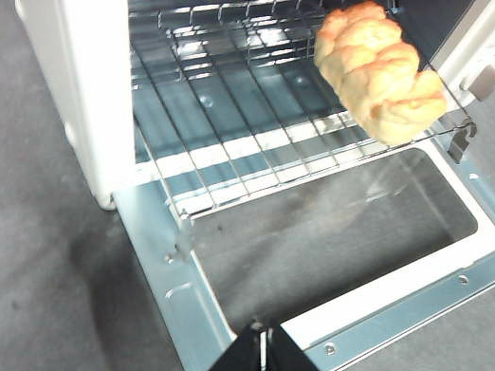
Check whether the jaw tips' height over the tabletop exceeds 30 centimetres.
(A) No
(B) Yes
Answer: (A)
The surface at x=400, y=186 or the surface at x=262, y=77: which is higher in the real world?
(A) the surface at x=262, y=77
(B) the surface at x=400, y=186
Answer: (A)
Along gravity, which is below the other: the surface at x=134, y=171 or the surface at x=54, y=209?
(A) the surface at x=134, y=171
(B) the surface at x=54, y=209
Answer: (B)
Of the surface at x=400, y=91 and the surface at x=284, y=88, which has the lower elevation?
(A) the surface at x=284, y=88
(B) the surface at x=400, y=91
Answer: (A)
